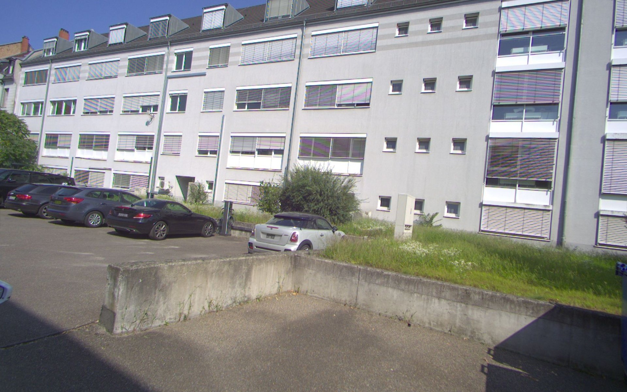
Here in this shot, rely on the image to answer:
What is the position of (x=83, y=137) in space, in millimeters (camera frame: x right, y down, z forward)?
(-20680, -5784, 28729)

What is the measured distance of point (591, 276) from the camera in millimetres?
6540

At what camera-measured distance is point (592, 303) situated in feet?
14.7

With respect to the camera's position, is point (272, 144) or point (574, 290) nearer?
point (574, 290)

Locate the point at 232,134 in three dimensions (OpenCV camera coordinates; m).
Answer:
(-5.56, -4.53, 21.69)

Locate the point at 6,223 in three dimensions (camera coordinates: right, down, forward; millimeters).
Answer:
(-9758, 584, 10201)

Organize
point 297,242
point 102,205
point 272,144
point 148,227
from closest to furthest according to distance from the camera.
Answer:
point 297,242 → point 148,227 → point 102,205 → point 272,144

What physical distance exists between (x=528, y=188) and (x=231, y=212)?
13502 mm

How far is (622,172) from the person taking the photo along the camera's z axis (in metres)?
13.3

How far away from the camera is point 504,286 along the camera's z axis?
483cm

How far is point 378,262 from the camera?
5747 millimetres

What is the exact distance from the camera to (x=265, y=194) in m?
17.8

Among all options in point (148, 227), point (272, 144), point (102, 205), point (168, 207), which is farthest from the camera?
point (272, 144)

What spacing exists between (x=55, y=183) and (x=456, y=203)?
18.4 m

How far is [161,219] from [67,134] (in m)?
26.3

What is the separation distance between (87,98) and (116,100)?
4.11m

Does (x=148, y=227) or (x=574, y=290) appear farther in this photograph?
(x=148, y=227)

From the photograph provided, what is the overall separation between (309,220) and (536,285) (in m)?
5.19

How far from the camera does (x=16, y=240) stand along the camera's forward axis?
7.94 metres

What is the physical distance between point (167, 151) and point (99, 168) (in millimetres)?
7738

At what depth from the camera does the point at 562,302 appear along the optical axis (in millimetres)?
4260

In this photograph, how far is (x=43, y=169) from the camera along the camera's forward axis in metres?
28.5
